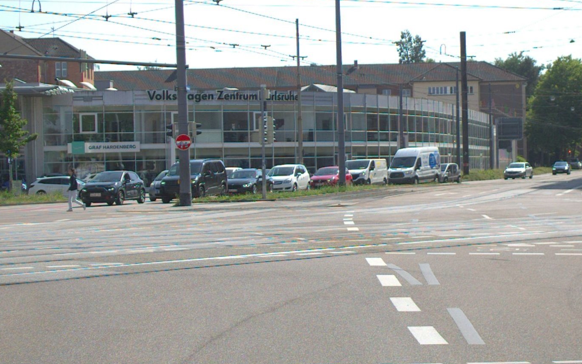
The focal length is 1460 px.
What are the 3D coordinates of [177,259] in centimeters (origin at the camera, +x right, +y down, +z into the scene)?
(-181, 123, 2324)

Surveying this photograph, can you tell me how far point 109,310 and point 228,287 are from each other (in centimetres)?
301

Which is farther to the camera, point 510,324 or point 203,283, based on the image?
point 203,283

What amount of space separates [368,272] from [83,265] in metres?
4.66

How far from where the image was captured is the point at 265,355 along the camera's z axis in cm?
1224

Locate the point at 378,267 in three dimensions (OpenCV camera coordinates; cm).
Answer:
(128, 124, 2134)

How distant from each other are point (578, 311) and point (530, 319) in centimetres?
102

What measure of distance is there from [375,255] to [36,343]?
11.1 metres

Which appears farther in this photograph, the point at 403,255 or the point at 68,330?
the point at 403,255

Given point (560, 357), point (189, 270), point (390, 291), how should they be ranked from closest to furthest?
point (560, 357) → point (390, 291) → point (189, 270)

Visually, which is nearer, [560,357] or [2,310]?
[560,357]

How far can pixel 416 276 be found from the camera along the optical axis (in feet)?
65.0

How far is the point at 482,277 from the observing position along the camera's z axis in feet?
64.9

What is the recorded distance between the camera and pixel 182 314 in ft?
50.8

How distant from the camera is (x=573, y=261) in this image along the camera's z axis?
22.4 meters

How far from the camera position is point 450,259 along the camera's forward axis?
74.3 ft

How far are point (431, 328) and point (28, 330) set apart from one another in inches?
153

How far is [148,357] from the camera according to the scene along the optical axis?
478 inches

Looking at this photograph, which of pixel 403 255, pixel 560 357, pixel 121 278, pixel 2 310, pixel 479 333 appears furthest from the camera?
pixel 403 255

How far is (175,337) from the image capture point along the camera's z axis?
1345cm

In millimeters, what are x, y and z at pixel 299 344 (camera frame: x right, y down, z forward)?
(80, 1441, 13053)

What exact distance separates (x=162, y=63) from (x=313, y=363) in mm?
44943

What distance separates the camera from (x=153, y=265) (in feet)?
72.0
